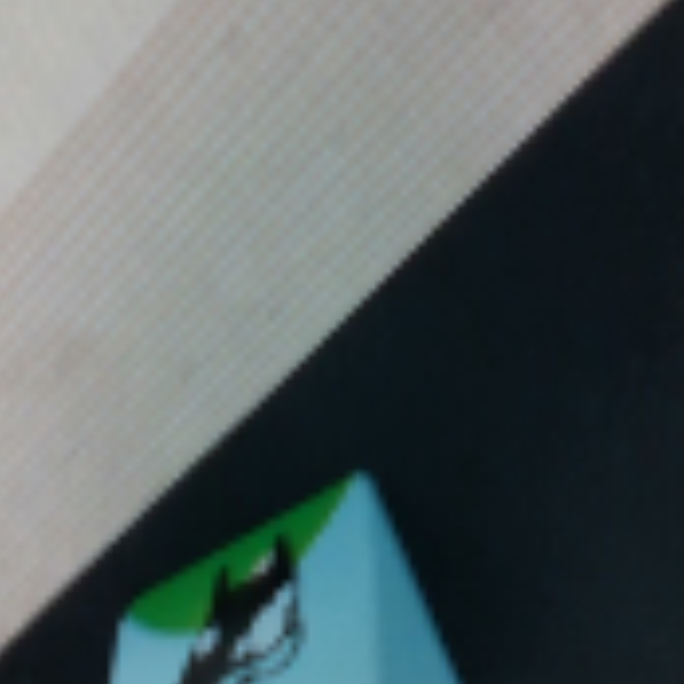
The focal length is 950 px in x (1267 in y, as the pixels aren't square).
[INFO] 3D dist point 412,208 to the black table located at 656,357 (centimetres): 4.6
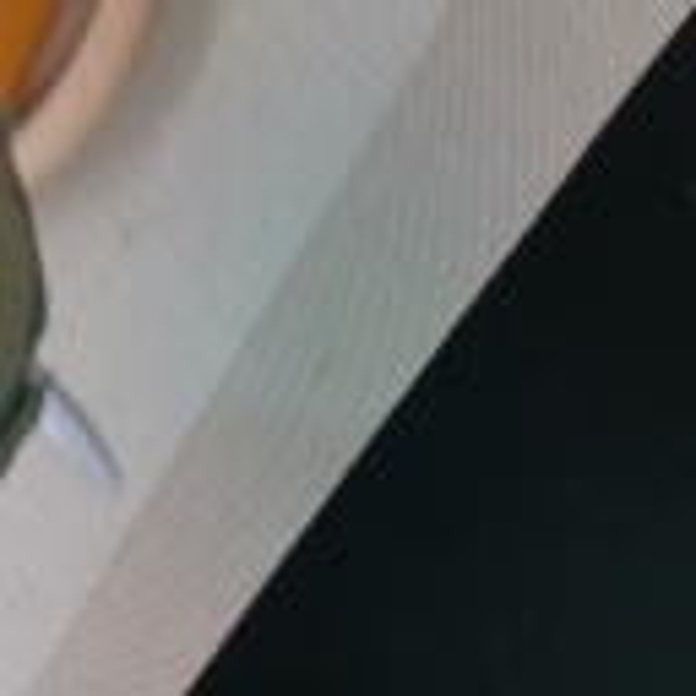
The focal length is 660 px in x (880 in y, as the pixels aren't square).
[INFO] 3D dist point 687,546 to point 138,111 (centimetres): 18.2
